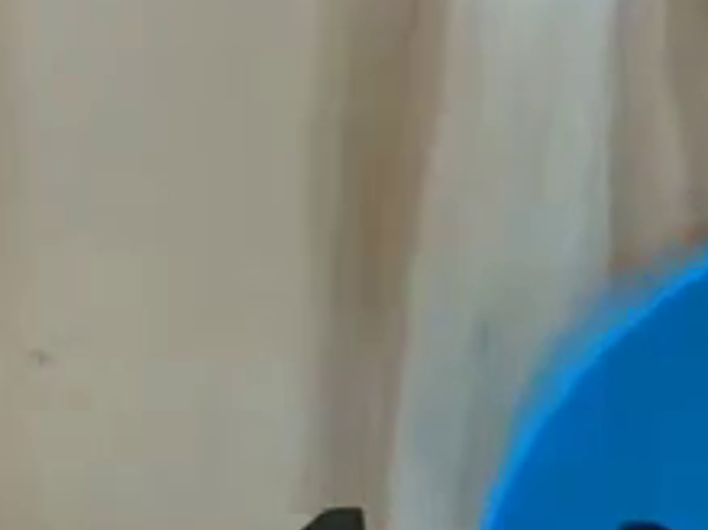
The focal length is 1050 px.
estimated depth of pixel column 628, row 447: 17.9 centimetres
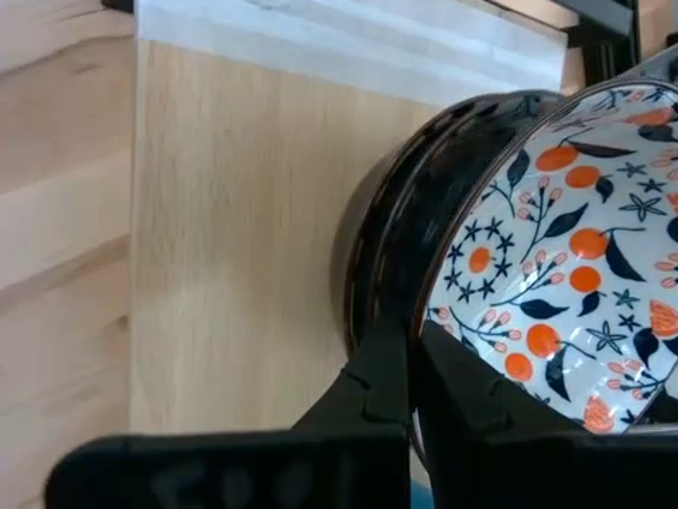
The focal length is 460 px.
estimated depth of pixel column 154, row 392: 20.7 centimetres
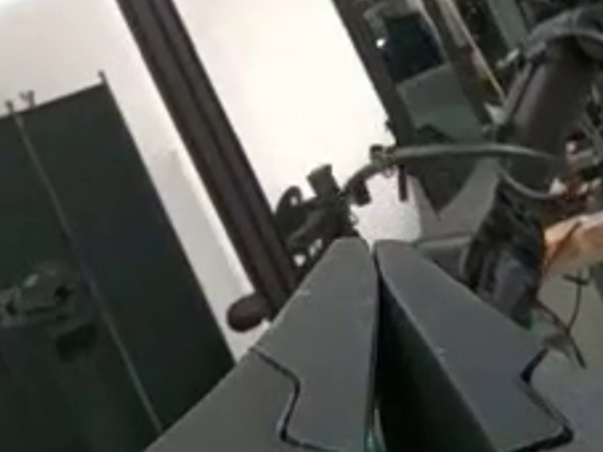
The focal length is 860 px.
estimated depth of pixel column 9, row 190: 340.2 centimetres
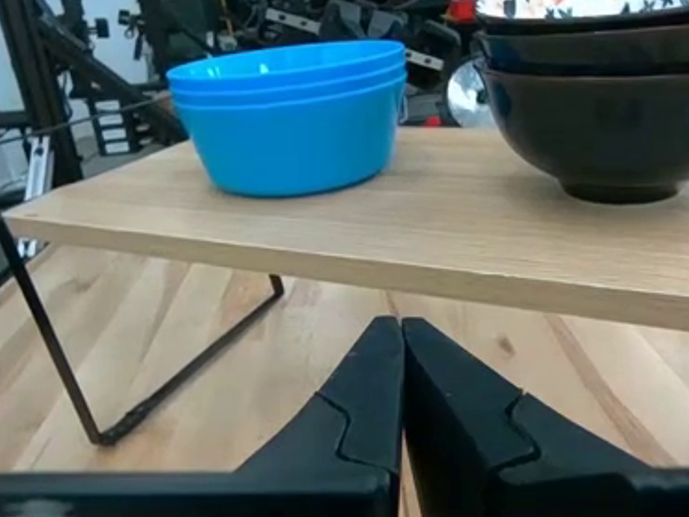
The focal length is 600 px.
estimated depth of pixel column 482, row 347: 42.0 centimetres
